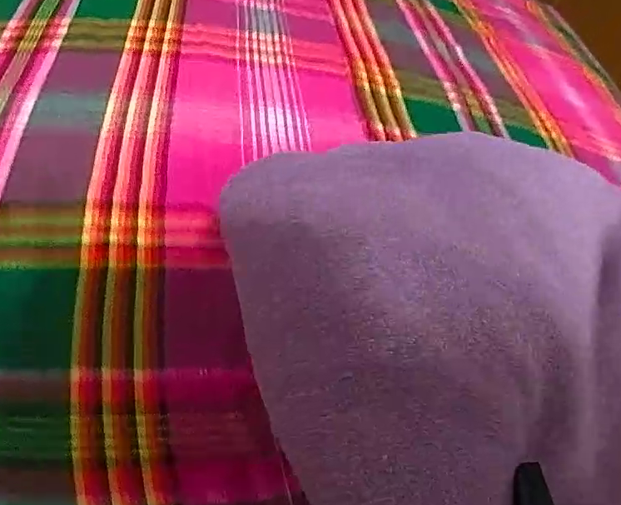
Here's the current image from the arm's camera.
Operator: In terms of depth, which comes first from the camera: the surface at (96,63) or the surface at (151,480)?
Robot: the surface at (151,480)
Operator: Depth to the surface at (245,99), please. Report lengths in centimeters.
Robot: around 24.3 cm
Operator: What's the distance from my viewpoint to the surface at (167,24) in centimeters?
Robot: around 26.5 cm
Operator: How far is the surface at (157,193) from me, looking through this camera in centimeters?
Robot: around 19.3 cm
Operator: What's the depth to the surface at (135,161) in centimeters?
Robot: around 19.9 cm
